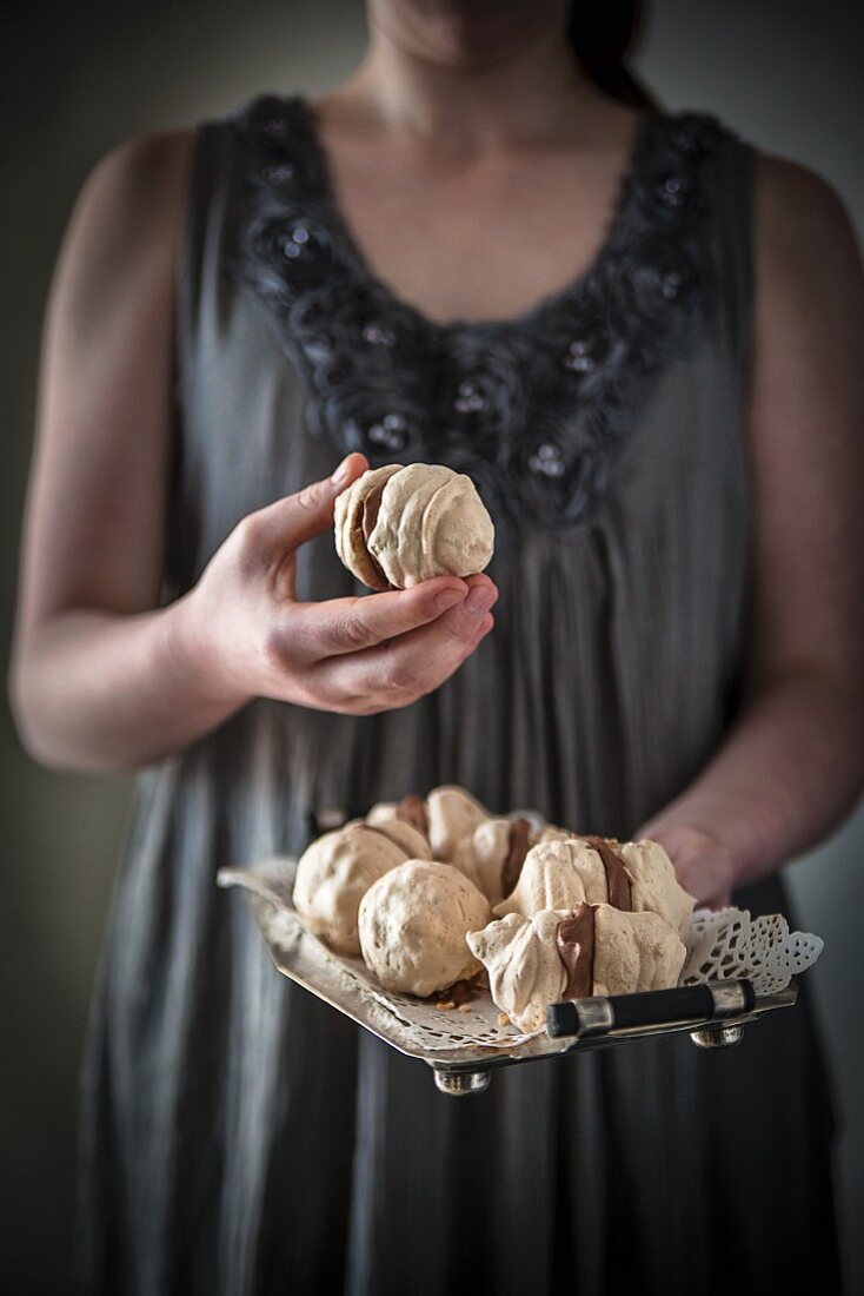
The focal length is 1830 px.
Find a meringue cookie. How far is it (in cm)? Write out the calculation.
Pixel: (549, 972)
Edges: (486, 967), (683, 946)
Apparent size = sqrt((683 - 486)^2 + (967 - 946)^2) = 198 px
True size ≈ 7.4 cm
Distance = focal length * true size / apparent size = 1830 * 7.4 / 198 = 68.4 cm
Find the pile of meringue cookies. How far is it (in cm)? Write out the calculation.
Pixel: (494, 907)
Edges: (297, 877), (685, 934)
Apparent size = sqrt((685 - 297)^2 + (934 - 877)^2) = 392 px
True size ≈ 15.7 cm
Distance = focal length * true size / apparent size = 1830 * 15.7 / 392 = 73.3 cm
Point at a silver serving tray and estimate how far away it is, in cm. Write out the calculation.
Pixel: (474, 1055)
Edges: (218, 880), (738, 1039)
Apparent size = sqrt((738 - 218)^2 + (1039 - 880)^2) = 544 px
True size ≈ 20.3 cm
Distance = focal length * true size / apparent size = 1830 * 20.3 / 544 = 68.3 cm
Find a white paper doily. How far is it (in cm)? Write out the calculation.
Pixel: (746, 949)
Edges: (686, 945), (821, 953)
Apparent size = sqrt((821 - 686)^2 + (953 - 945)^2) = 135 px
True size ≈ 5.2 cm
Distance = focal length * true size / apparent size = 1830 * 5.2 / 135 = 70.5 cm
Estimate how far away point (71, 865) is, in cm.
117.4
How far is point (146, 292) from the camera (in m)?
1.040
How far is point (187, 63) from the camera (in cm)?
116.1
